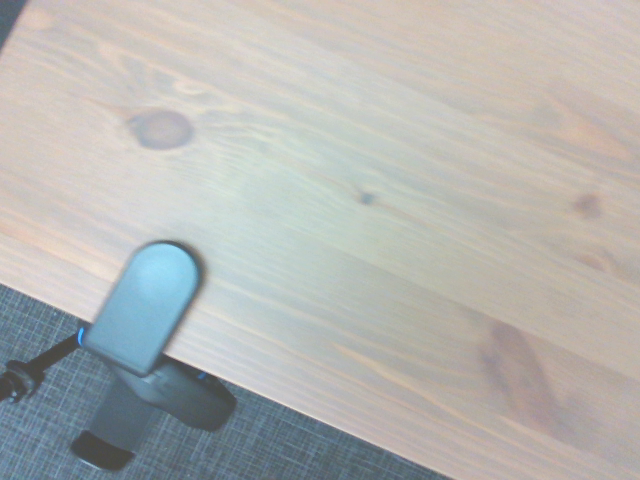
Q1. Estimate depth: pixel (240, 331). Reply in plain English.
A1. As far as I can tell, pixel (240, 331) is 313 mm from the camera.

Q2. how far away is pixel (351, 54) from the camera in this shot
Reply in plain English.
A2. The camera sees pixel (351, 54) at a depth of 316 mm.

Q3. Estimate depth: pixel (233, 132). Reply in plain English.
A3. The camera sees pixel (233, 132) at a depth of 316 mm.

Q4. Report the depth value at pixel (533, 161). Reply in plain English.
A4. The photo places pixel (533, 161) at a depth of 315 mm.

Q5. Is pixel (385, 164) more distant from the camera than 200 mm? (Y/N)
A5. Y

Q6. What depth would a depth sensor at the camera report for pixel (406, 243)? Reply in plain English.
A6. The camera sees pixel (406, 243) at a depth of 311 mm.

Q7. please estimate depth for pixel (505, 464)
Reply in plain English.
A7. The photo places pixel (505, 464) at a depth of 315 mm.

